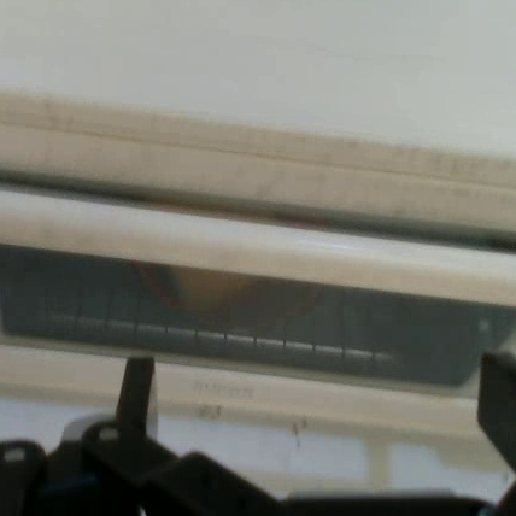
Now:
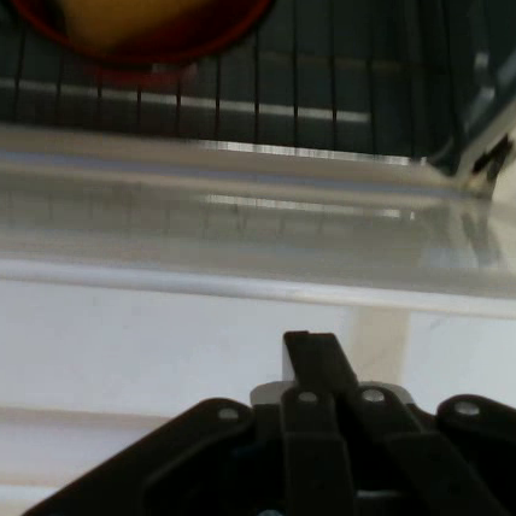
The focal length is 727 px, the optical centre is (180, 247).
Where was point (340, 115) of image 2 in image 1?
[379, 352]
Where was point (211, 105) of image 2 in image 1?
[281, 343]
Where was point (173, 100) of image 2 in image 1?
[248, 338]
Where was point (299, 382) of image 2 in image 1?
on the gripper
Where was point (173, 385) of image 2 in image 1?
out of view
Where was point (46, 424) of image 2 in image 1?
out of view
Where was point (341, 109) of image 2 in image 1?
[380, 347]
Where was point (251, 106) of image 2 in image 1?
[309, 344]
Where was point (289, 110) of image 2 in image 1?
[339, 347]
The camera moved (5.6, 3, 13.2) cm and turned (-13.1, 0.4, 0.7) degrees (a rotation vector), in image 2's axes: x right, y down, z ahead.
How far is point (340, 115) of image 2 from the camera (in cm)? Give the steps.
In image 1: (379, 352)
Lens distortion: small
Without the rotation = (379, 352) rotated by (13.1, -0.4, -0.7) degrees = (373, 182)
Shift in y = 182 - 115 = 67 px
Pixels from centre = 182 - 247 = -65 px
Depth = (focal length * move down - pixels from centre * move ahead) / shift = (727 * 3 - (-65) * 13.2) / 67 = (2181 - (-858)) / 67 = 3039 / 67 = 45.4 cm
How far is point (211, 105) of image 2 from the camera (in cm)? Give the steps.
In image 1: (281, 343)
Lens distortion: small
Without the rotation = (281, 343) rotated by (13.1, -0.4, -0.7) degrees = (276, 175)
Shift in y = 175 - 105 = 70 px
Pixels from centre = 175 - 247 = -72 px
Depth = (focal length * move down - pixels from centre * move ahead) / shift = (727 * 3 - (-72) * 13.2) / 70 = (2181 - (-950.4)) / 70 = 3131.4 / 70 = 44.7 cm
